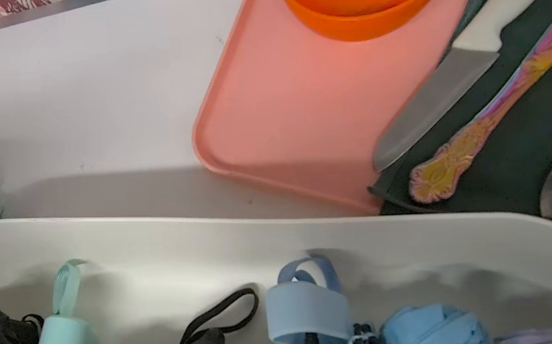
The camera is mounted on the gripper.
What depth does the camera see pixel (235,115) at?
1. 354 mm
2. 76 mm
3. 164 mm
1
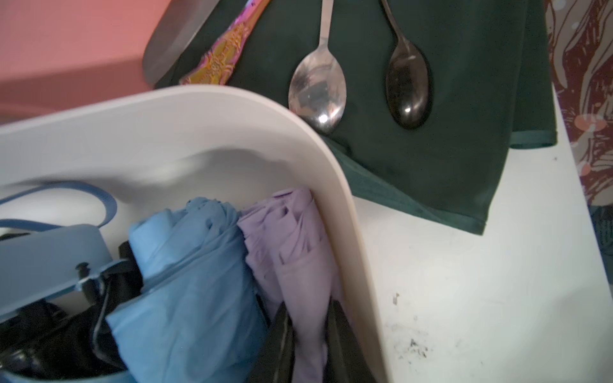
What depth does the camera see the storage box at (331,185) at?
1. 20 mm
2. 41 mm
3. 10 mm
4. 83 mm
4
